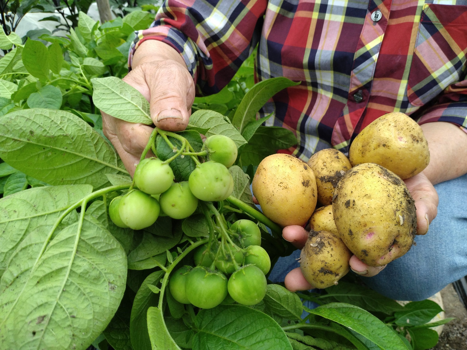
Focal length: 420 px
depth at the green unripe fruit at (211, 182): 31 cm
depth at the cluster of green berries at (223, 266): 35 cm
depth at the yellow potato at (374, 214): 39 cm
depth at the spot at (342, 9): 56 cm
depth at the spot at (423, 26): 53 cm
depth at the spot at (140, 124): 40 cm
